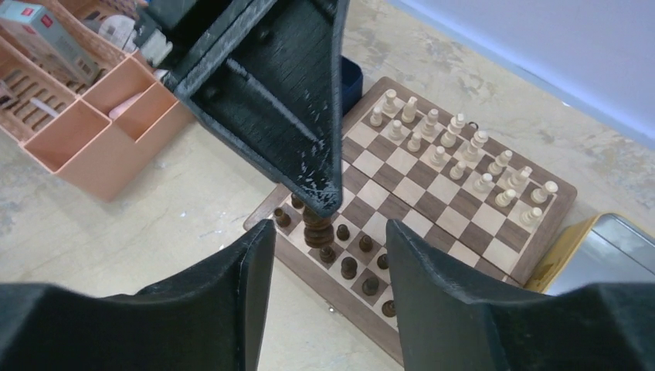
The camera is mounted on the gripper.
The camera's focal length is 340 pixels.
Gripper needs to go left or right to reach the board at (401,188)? right
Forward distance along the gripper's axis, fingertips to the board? roughly 17.4 centimetres
